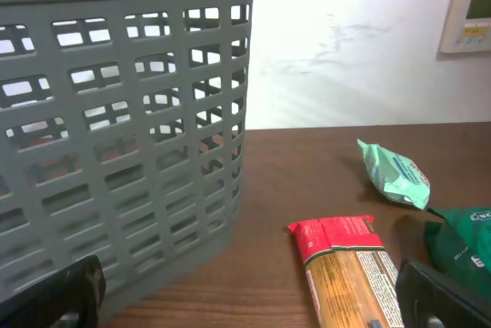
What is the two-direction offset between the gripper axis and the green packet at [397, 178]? right by 18.0cm, down by 9.7cm
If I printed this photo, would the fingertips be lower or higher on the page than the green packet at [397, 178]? lower
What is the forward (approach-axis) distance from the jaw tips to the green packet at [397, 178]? 25.3cm
